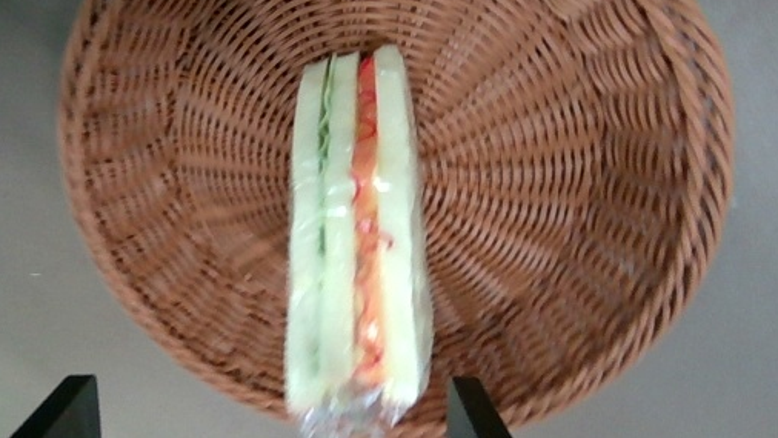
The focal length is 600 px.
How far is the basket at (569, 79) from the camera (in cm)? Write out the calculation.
Real span ≈ 28.2 cm
Opposite edges: (67, 54), (725, 205)
Span in pixels = √((725 − 67)² + (205 − 54)²) = 675 px
Depth = focal length × real span ÷ span in pixels = 600 × 28.2 ÷ 675 = 25.1 cm
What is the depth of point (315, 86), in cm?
26.8
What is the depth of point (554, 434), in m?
0.368
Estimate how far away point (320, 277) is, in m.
0.235
